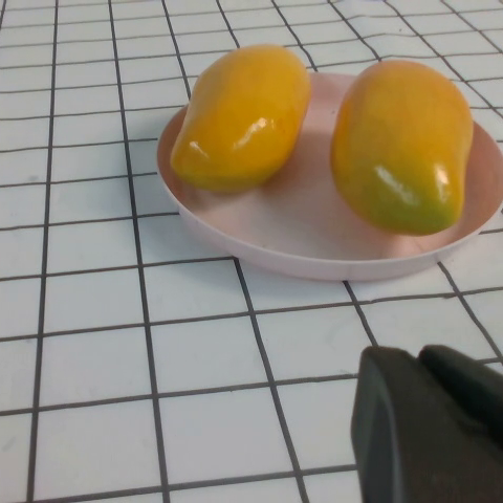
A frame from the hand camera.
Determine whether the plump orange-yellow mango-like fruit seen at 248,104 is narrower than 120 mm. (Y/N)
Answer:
Y
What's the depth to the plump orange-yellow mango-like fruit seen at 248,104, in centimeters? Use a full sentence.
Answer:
The plump orange-yellow mango-like fruit seen at 248,104 lies at roughly 32.2 cm from the camera.
